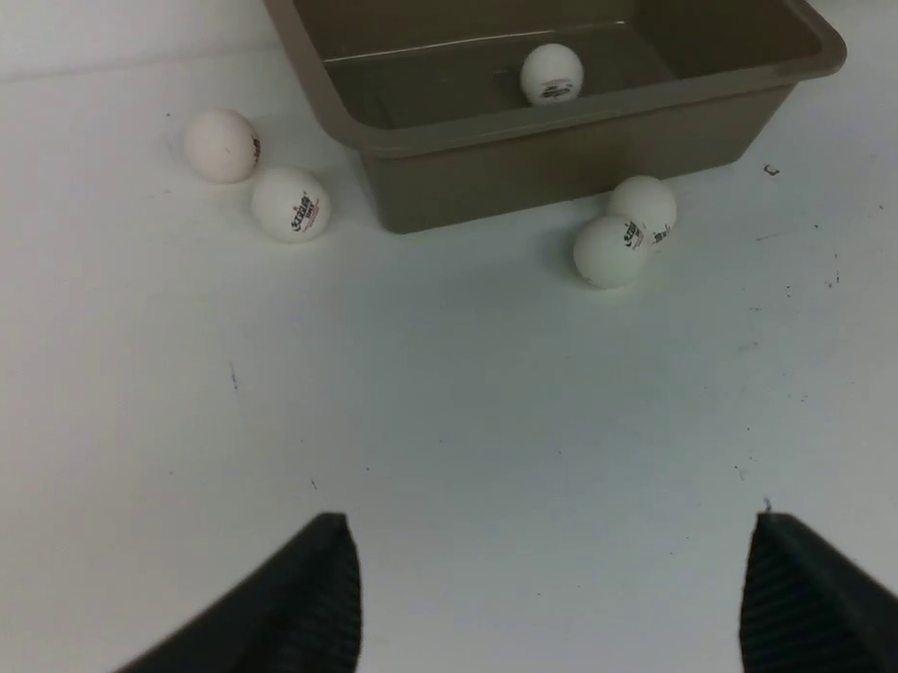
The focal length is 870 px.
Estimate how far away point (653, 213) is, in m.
0.479
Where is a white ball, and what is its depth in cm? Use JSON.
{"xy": [289, 203], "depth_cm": 45.2}
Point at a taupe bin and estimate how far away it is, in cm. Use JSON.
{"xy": [418, 104], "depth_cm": 55.6}
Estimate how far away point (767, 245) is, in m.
0.522
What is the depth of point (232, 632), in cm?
8.4
